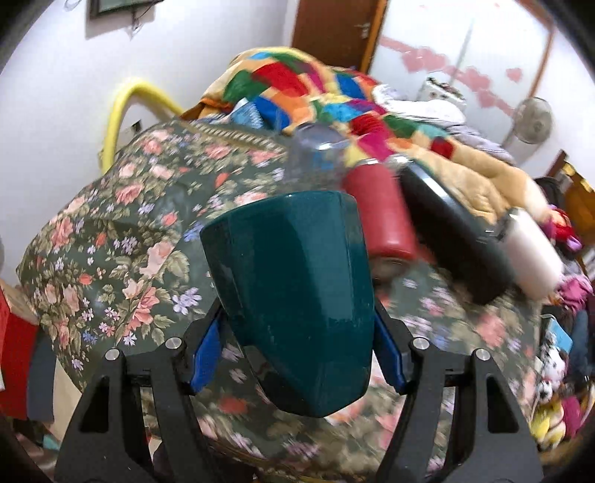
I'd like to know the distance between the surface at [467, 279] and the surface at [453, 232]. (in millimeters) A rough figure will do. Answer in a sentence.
My estimate is 58mm.
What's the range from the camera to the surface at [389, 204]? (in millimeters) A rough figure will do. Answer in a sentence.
I'd say 190mm.
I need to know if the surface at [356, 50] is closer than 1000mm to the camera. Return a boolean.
False
